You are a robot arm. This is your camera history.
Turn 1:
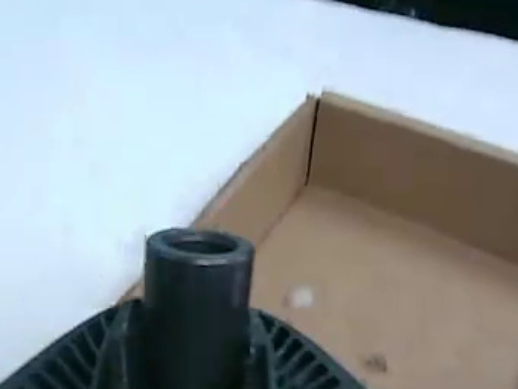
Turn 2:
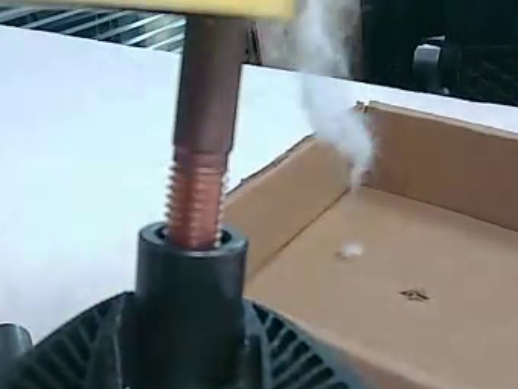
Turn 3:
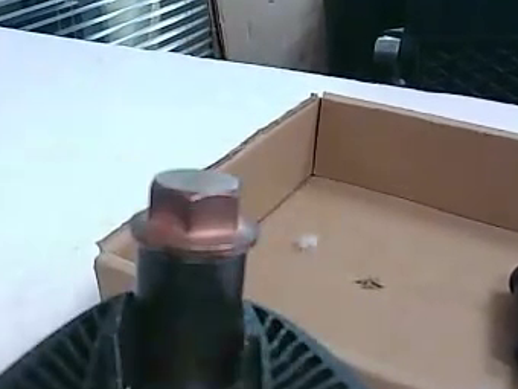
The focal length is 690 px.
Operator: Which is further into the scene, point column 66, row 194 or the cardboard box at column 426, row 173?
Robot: Point column 66, row 194.
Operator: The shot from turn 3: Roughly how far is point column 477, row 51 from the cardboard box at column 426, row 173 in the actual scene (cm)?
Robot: 44.9 centimetres.
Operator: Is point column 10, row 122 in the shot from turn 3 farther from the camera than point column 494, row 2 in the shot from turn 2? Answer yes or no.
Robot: No.
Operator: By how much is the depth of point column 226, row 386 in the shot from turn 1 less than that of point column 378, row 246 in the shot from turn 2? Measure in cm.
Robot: 16.6 centimetres.
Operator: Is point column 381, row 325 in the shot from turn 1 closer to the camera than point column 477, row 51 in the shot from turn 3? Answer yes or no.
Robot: Yes.
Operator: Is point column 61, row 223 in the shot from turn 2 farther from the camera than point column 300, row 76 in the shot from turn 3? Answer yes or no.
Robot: No.
